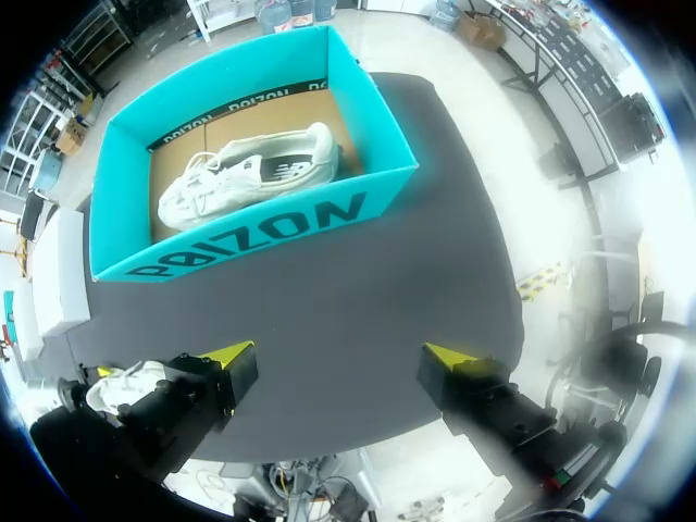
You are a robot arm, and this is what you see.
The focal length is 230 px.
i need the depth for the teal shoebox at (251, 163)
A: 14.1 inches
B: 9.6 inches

B

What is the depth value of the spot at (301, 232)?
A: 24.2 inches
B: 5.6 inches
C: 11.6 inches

C

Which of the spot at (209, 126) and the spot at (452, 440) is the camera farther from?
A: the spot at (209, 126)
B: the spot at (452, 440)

B

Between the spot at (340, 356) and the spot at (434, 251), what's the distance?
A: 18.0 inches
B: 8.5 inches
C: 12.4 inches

B

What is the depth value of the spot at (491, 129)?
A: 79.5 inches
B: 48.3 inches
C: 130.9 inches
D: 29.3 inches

B

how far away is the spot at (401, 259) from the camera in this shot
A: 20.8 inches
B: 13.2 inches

B

